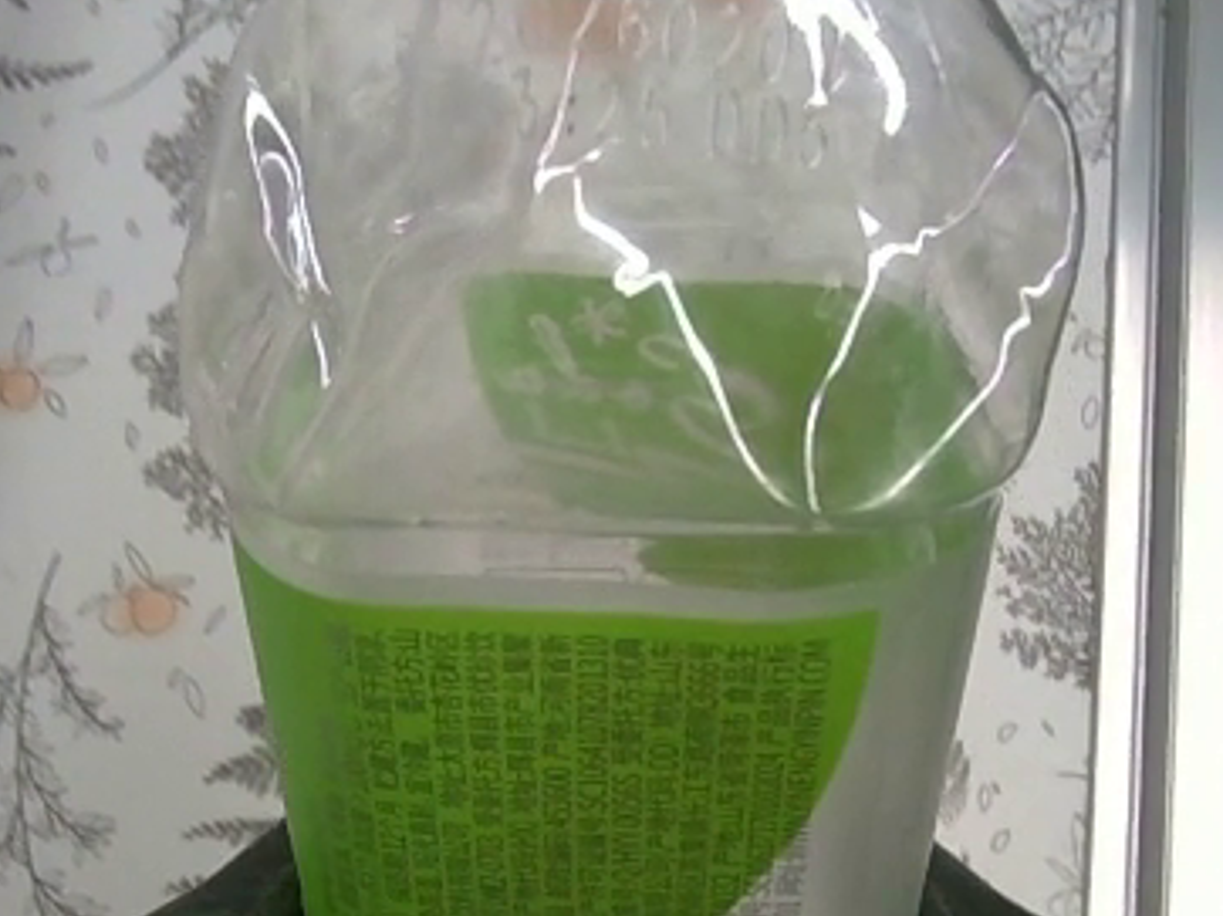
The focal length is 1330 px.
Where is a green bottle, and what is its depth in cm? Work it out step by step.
Position in the image: (606, 613)
Opposite edges: (244, 599), (978, 599)
Size in the image = 978 − 244 = 734 px
Real size ≈ 4.6 cm
Distance = focal length × real size / size in the image = 1330 × 4.6 / 734 = 8.3 cm
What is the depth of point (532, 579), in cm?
7.6
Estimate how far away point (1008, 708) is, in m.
0.306
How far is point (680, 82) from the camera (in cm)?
7.7
